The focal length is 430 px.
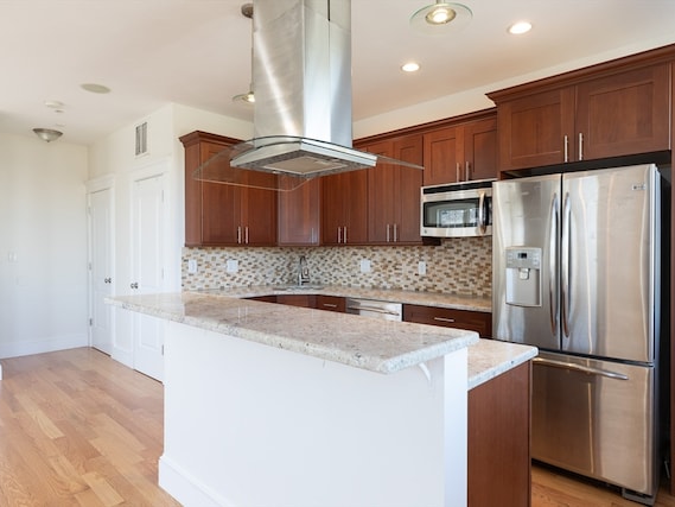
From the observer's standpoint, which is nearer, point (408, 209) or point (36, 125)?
point (408, 209)

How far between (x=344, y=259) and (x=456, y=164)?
1.79 meters

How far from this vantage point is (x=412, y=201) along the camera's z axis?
12.5 feet

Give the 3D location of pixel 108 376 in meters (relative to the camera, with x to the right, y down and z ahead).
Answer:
(-2.34, 1.26, 4.47)

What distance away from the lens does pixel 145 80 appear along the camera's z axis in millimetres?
3578

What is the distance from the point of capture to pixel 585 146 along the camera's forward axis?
2.56m

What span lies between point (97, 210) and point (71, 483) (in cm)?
396

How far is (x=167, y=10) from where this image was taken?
2522 millimetres

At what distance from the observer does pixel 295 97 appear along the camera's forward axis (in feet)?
6.08

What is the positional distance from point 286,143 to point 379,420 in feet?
3.75

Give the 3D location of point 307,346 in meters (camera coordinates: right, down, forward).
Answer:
(-0.08, 0.25, 1.18)

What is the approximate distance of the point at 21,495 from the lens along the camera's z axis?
2.37 metres

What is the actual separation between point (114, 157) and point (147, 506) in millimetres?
4178

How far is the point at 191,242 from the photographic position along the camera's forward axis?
415 centimetres

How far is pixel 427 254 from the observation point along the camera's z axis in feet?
13.3

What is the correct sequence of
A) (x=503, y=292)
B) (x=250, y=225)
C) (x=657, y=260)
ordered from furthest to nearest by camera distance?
(x=250, y=225) → (x=503, y=292) → (x=657, y=260)

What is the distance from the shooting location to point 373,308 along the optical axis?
3722 mm

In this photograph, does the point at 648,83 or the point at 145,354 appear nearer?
the point at 648,83

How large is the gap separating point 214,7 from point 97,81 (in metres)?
1.69

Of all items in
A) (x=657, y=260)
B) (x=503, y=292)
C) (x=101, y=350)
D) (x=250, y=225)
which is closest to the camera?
(x=657, y=260)

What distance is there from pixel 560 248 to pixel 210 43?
2.58 meters

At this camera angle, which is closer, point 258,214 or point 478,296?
point 478,296

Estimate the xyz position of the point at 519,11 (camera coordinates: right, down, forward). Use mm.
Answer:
(1041, -1386, 2482)
